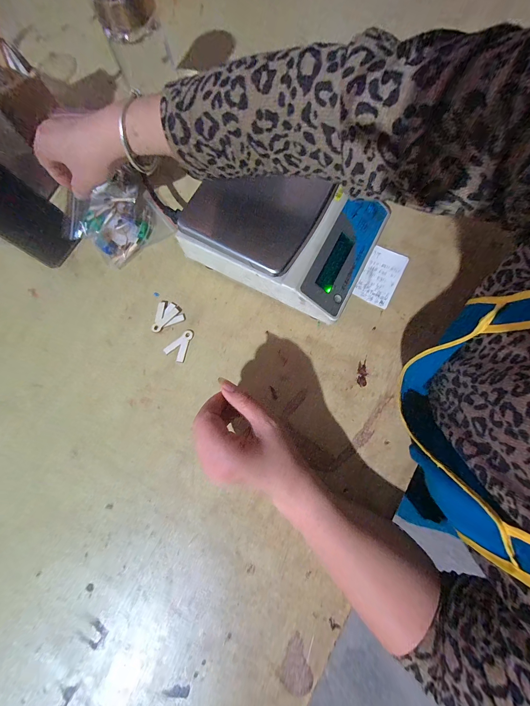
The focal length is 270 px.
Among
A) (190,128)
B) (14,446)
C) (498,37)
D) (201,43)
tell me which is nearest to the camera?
(498,37)

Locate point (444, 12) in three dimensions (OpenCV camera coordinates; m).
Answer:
(0.385, -0.731, 0.570)

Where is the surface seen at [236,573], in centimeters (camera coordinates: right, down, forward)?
(-3.3, 25.4, 30.7)

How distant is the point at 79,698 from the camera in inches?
11.06

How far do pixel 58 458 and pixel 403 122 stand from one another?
1.604ft

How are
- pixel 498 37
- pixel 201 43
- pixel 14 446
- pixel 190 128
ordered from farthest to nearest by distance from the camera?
pixel 201 43, pixel 14 446, pixel 190 128, pixel 498 37

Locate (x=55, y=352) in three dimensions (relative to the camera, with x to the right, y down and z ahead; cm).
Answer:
(-29.5, -0.1, 37.4)

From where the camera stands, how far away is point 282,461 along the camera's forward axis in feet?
0.806

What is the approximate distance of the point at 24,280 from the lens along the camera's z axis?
0.404 metres

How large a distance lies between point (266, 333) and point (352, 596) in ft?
0.975

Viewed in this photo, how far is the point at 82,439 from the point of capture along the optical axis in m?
0.347

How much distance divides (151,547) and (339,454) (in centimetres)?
25.1

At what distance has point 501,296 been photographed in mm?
233

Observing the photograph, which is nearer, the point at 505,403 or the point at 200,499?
the point at 505,403

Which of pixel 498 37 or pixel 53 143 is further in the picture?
pixel 53 143

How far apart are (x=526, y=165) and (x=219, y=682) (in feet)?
1.709

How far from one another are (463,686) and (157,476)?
0.336m

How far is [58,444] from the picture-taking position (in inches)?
13.62

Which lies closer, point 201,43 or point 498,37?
point 498,37

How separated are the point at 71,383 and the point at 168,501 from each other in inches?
8.04

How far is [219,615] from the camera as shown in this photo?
29.9 cm

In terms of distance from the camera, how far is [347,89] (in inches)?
7.19

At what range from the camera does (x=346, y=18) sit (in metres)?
0.620
